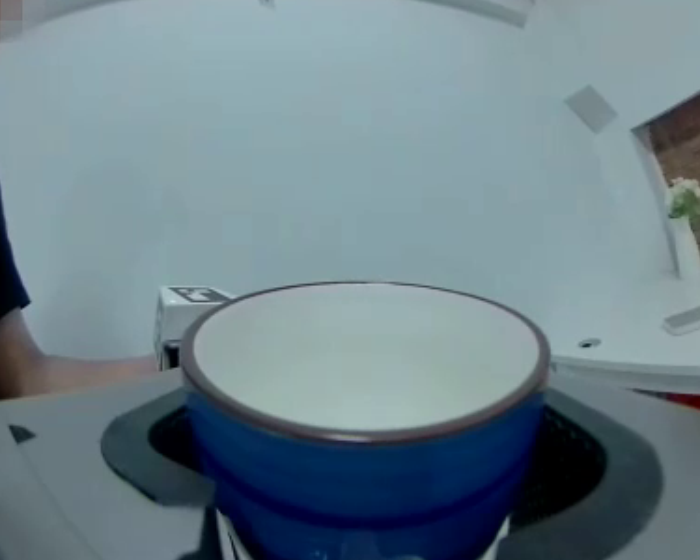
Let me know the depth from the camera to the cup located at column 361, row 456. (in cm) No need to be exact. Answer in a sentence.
Relative to the camera, the cup located at column 361, row 456 sits at a depth of 6 centimeters.
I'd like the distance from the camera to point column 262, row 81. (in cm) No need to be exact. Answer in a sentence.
The camera sees point column 262, row 81 at a depth of 61 centimeters.
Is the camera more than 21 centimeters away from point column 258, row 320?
no
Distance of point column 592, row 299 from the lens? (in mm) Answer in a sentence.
In camera coordinates, point column 592, row 299 has a depth of 811 millimeters.
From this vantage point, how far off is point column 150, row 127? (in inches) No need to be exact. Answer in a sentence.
The distance from the camera to point column 150, row 127 is 22 inches.
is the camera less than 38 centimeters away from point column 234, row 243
no
